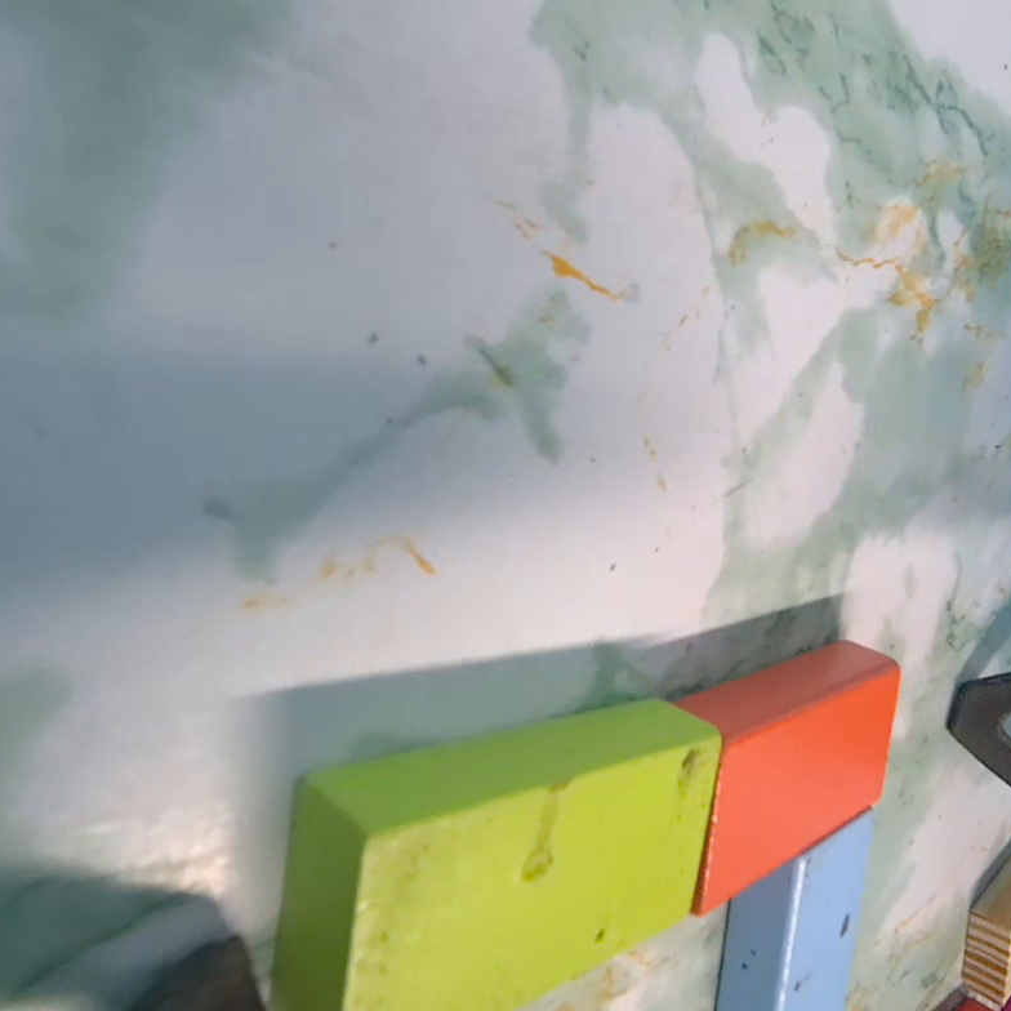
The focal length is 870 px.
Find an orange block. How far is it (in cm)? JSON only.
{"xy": [806, 716], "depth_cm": 15.1}
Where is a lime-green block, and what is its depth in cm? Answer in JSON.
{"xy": [488, 860], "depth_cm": 10.2}
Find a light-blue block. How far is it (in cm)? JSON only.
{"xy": [789, 920], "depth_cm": 16.5}
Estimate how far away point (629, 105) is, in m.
0.115
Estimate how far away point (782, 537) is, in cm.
16.2
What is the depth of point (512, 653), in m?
0.119
